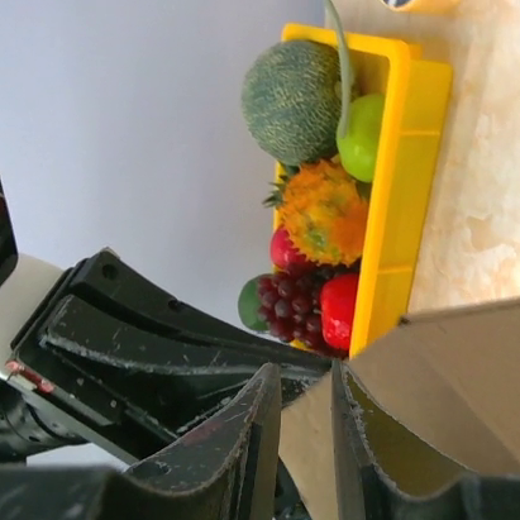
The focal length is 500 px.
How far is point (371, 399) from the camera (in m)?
0.111
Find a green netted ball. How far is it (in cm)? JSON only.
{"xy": [291, 103], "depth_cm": 45.3}
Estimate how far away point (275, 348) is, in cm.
22.1
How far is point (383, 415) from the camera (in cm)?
10.1
